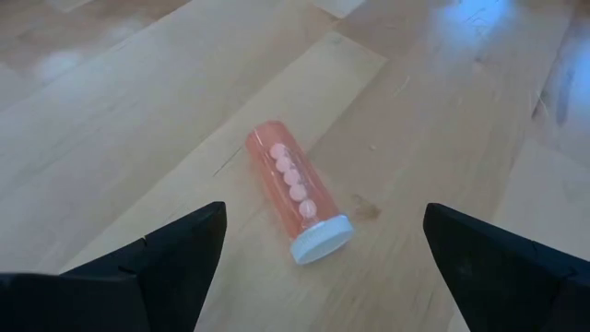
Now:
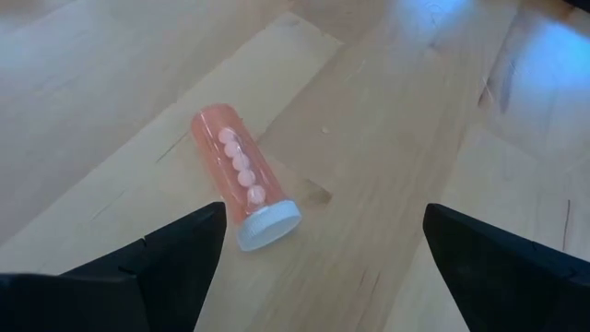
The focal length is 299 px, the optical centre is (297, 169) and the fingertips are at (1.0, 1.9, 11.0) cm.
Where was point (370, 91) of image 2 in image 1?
[416, 107]
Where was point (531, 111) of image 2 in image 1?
out of view
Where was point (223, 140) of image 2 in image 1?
[275, 156]
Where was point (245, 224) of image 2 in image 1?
[301, 238]
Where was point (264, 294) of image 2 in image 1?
[316, 309]
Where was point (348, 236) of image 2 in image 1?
[398, 252]
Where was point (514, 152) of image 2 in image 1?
[575, 167]
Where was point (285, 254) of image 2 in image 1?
[337, 269]
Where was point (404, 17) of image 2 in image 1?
[448, 32]
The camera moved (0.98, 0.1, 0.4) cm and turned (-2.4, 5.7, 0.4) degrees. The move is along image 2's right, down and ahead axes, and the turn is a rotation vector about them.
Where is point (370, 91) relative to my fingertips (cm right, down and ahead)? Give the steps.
Same point in image 1: (416, 107)
Lens distortion: small, but there's too little parallax to triangulate reliably
Depth ≈ 18.3 cm
Right of the camera = (x − centre x) × depth ÷ focal length = (370 − 297) × 18.3 ÷ 299 = 4.5 cm
Down from the camera = (y − centre y) × depth ÷ focal length = (91 − 169) × 18.3 ÷ 299 = -4.8 cm
Offset = (right, down, depth) − fingertips = (4.5, -4.8, 18.3) − (1.0, 1.9, 11.0) = (3.5, -6.7, 7.3) cm
Between the fingers? no
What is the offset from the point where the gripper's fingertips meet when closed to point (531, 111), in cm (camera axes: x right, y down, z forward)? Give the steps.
Same point in image 1: out of view, so can't triangulate
Depth ≈ 20.0 cm
Right of the camera ≈ 15.9 cm
Down from the camera ≈ -3.9 cm
Offset = (right, down, depth) − fingertips = (15.9, -3.9, 20.0) − (1.0, 1.9, 11.0) = (14.9, -5.8, 9.0) cm
Between the fingers? no
